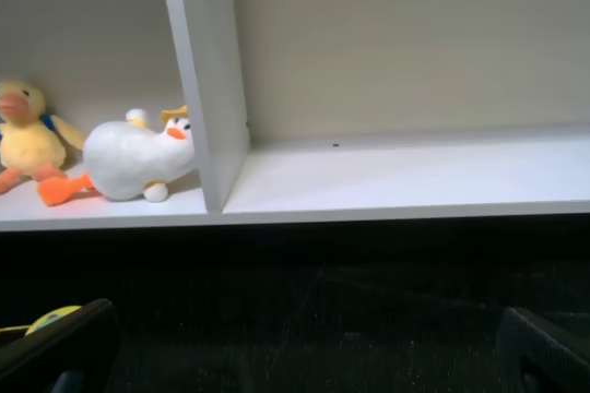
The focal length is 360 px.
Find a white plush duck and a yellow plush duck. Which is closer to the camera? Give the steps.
White plush duck: pixel (139, 158), depth ≈ 33.0 cm
Yellow plush duck: pixel (32, 149), depth ≈ 40.9 cm
Depths: 33.0 < 40.9
Answer: white plush duck
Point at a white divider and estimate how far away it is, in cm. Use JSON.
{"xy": [201, 18], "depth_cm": 28.5}
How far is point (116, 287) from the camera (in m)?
0.375
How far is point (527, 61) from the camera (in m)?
0.441
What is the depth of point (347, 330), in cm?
30.6
